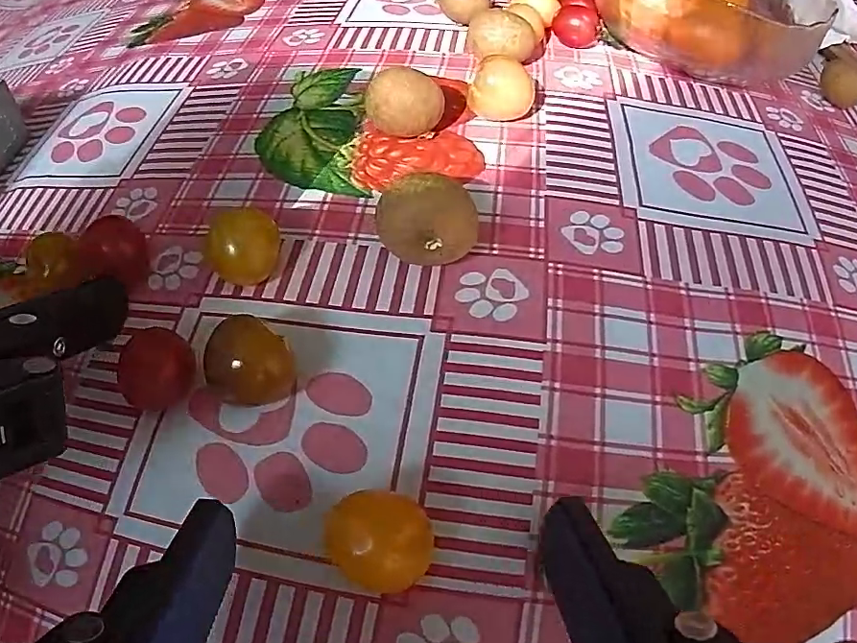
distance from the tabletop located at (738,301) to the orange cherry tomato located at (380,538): 0.124 m
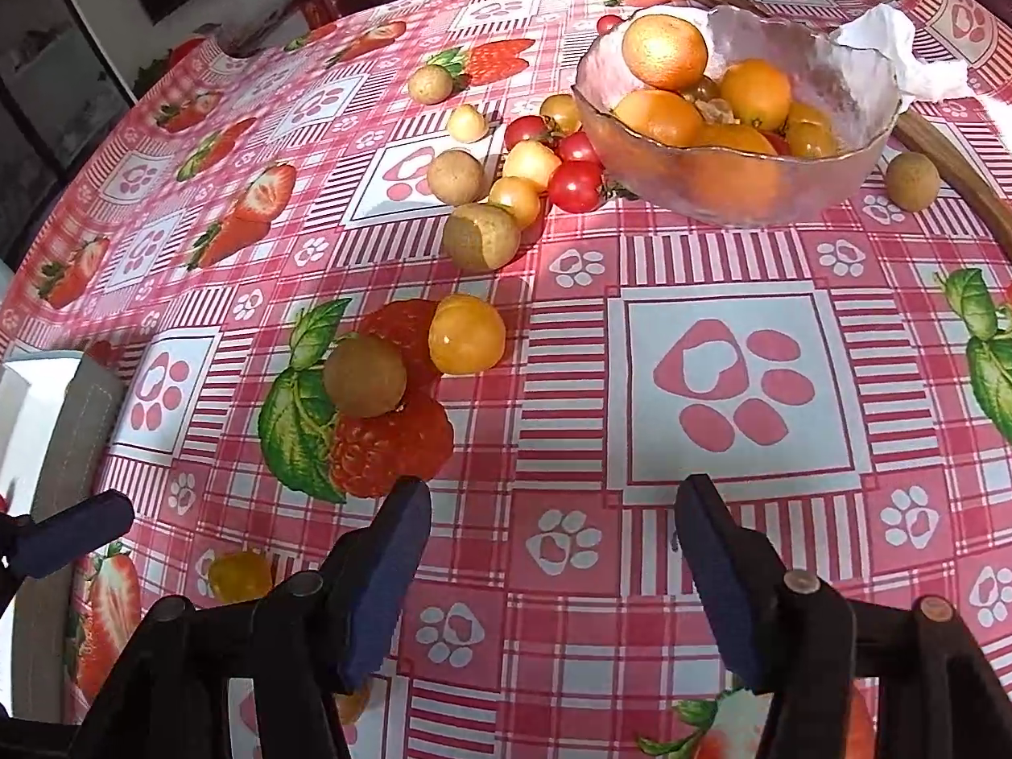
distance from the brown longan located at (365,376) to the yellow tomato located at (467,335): 0.034 m
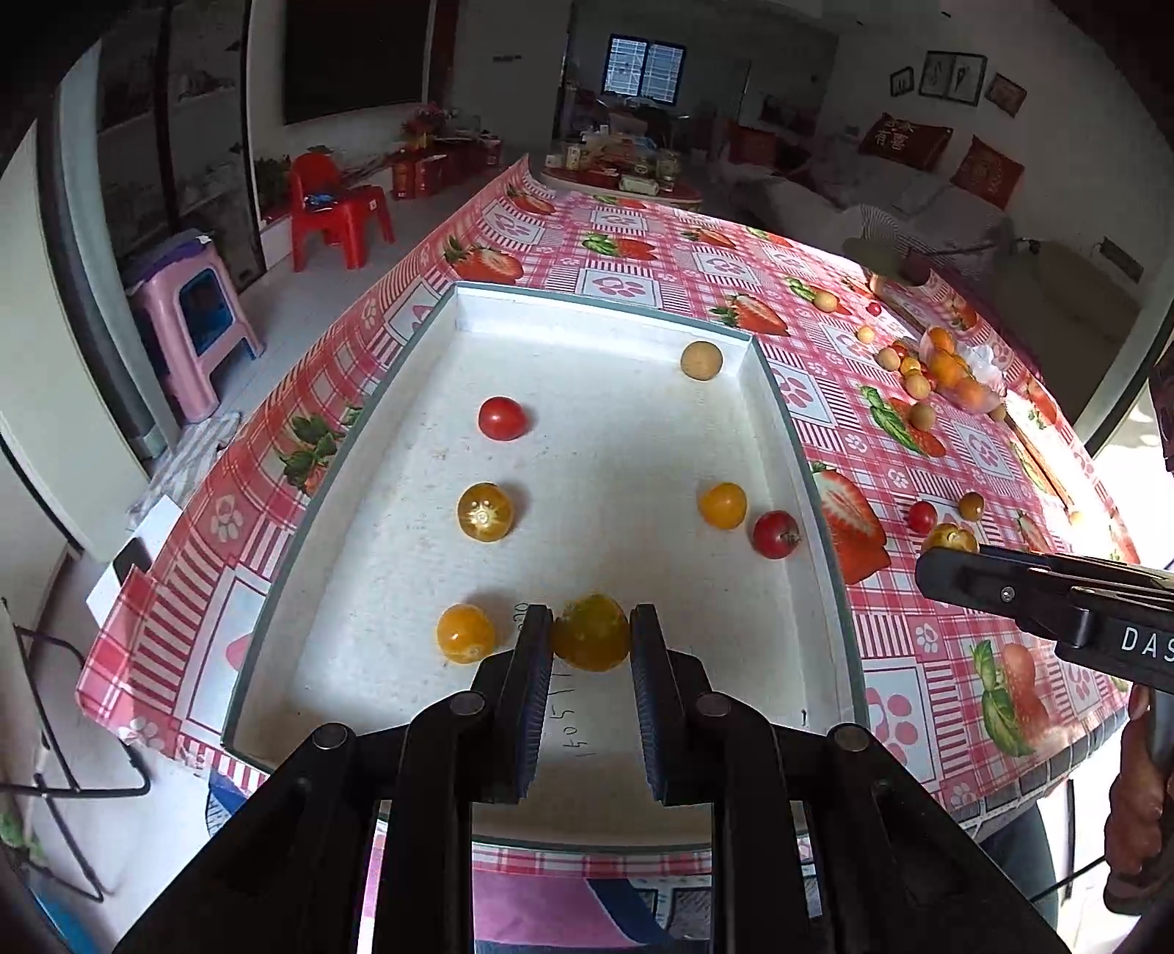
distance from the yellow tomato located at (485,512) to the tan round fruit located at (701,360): 0.181 m
